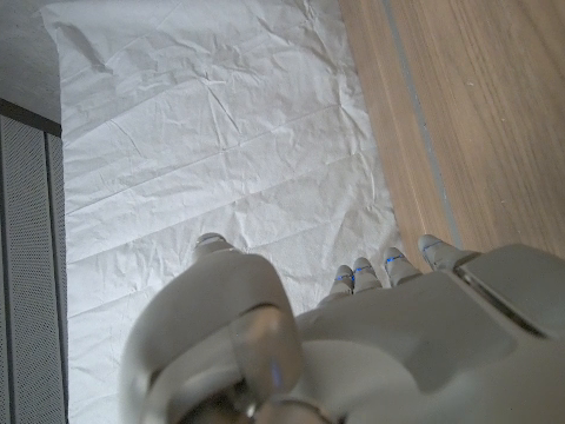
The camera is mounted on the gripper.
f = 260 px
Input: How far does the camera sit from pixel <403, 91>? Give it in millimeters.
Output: 331 millimeters.
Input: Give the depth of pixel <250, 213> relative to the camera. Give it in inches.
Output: 23.6 inches.
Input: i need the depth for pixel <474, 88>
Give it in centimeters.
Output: 18.3 centimeters.
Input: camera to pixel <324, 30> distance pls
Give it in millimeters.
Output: 622 millimeters.
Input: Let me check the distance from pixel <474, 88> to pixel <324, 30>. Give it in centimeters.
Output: 53.7 centimeters.
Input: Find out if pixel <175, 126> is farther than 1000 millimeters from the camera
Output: No.
